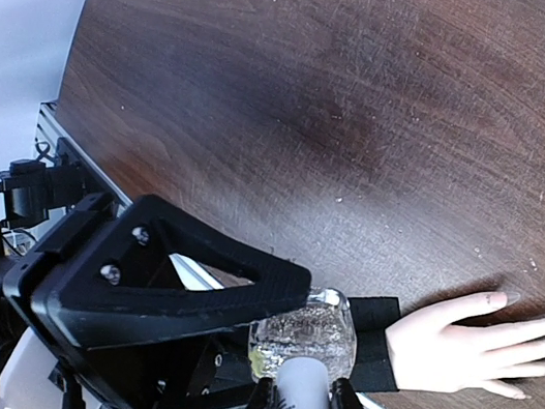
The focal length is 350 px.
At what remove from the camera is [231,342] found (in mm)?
163

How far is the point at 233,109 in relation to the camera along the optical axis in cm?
33.3

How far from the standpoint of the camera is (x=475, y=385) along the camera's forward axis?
239mm

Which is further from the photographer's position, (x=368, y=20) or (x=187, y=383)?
(x=368, y=20)

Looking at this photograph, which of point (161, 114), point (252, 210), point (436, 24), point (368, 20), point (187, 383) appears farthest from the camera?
point (161, 114)

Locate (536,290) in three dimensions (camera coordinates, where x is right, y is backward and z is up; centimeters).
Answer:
(20.7, -21.6, -6.8)

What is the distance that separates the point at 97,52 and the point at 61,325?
1.544ft

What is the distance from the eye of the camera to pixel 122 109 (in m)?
0.42

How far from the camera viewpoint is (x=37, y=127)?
1.881 ft

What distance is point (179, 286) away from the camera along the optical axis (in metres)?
0.16

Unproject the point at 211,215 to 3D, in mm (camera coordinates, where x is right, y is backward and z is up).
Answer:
(-65, -369, -12)

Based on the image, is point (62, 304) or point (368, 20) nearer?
point (62, 304)

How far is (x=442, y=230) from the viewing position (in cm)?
25.2

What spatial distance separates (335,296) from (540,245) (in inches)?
7.95

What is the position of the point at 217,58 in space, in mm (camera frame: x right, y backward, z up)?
(-57, -333, 147)

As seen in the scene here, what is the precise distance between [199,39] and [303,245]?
0.785 ft

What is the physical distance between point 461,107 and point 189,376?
9.77 inches

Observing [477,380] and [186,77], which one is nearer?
[477,380]

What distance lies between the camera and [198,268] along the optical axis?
1.291 feet

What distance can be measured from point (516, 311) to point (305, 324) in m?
0.22

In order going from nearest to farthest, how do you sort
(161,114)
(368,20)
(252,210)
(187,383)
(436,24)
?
(187,383), (436,24), (368,20), (252,210), (161,114)

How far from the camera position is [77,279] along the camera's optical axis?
0.10 meters

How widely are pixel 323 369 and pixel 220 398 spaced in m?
0.06
